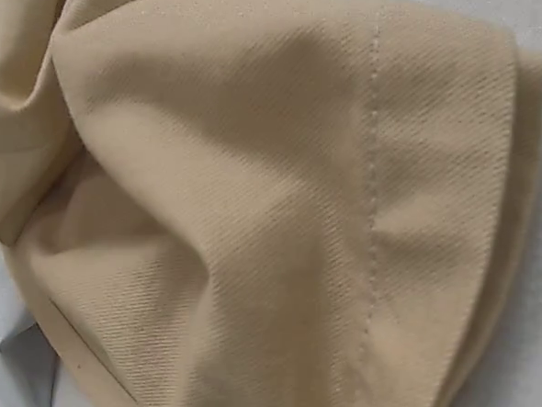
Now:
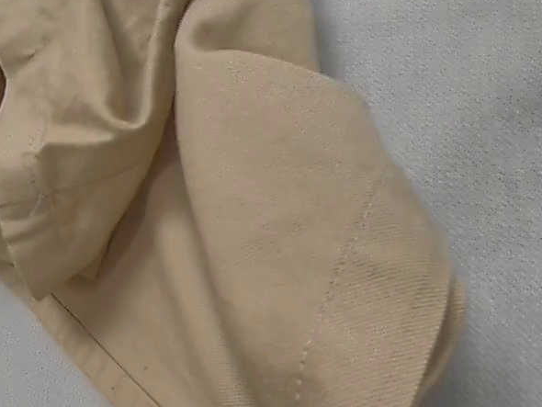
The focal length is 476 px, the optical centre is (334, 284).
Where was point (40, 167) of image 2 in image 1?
moved
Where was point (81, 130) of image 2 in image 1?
moved
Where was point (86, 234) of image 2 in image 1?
moved
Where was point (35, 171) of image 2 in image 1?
moved
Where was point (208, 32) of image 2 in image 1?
moved
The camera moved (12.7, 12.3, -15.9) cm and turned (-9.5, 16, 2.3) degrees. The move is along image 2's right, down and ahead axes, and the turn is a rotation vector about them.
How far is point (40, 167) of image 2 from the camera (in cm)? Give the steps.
Match in image 1: it moved, so can't triangulate
Estimated depth ≈ 12.3 cm
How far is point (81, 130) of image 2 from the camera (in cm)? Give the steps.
Match in image 1: it moved, so can't triangulate
Estimated depth ≈ 12.3 cm
